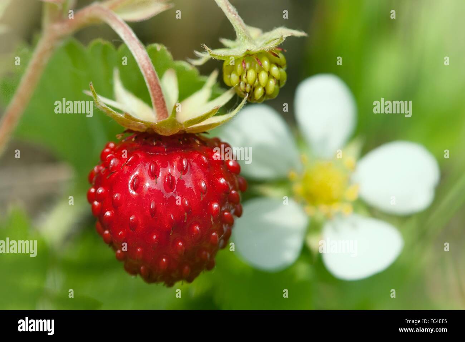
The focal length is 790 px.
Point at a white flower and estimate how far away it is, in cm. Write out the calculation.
Location: (327, 184)
Opposite edges: (224, 128), (401, 238)
Span in pixels = √((401 - 224)² + (238 - 128)²) = 208 px
True span ≈ 1.9 cm
Distance = focal length × true span / span in pixels = 790 × 1.9 / 208 = 7.2 cm
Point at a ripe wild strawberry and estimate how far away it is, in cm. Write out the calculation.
Location: (165, 179)
Opposite edges: (161, 47), (169, 285)
Span in pixels = √((169 - 161)² + (285 - 47)²) = 238 px
True span ≈ 1.6 cm
Distance = focal length × true span / span in pixels = 790 × 1.6 / 238 = 5.3 cm
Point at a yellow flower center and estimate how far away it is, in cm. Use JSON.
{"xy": [326, 186], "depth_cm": 7.3}
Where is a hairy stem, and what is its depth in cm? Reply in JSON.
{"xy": [139, 59], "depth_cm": 5.4}
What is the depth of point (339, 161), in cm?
7.6
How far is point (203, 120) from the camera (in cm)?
5.3
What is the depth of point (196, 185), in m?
0.053
